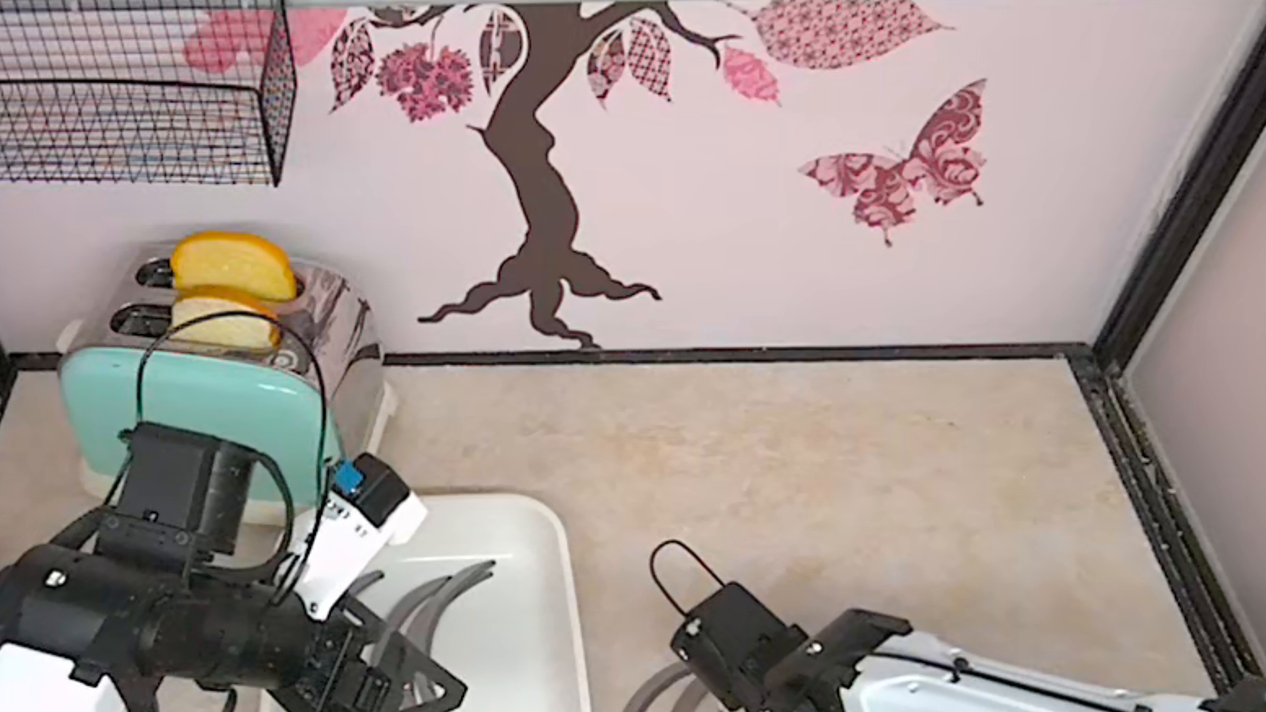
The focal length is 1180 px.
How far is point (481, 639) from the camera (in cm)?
102.2
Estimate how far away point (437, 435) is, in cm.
117.9
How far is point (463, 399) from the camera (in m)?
1.21
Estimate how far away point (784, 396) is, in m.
1.21
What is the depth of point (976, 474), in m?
1.14
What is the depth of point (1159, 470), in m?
1.20
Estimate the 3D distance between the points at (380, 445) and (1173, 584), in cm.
74.0
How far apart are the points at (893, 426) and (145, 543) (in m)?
0.83
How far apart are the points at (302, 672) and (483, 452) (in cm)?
52.9
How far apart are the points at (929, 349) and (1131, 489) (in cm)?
24.2
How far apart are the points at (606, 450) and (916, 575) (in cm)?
31.1
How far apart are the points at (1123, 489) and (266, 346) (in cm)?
81.3
